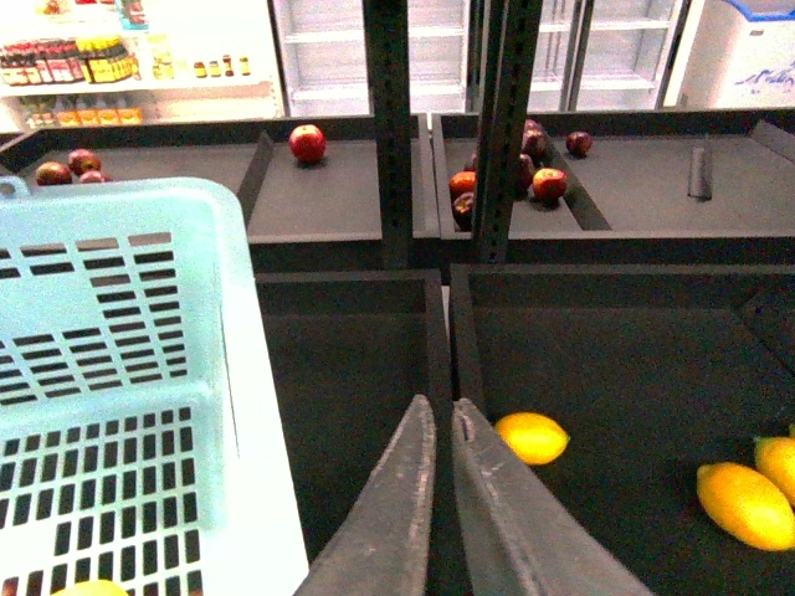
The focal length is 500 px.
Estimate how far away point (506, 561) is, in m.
0.066
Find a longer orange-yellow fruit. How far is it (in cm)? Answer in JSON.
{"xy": [745, 503], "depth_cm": 47.9}
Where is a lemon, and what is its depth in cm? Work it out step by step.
Location: (533, 437)
Edge pixels: (512, 413), (556, 458)
Span in pixels = √((556 - 512)² + (458 - 413)²) = 63 px
Actual span ≈ 6.8 cm
Distance = focal length × actual span / span in pixels = 500 × 6.8 / 63 = 54.0 cm
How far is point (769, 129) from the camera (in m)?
1.347
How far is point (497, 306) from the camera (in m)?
0.802
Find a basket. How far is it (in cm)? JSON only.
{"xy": [126, 374], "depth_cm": 37.7}
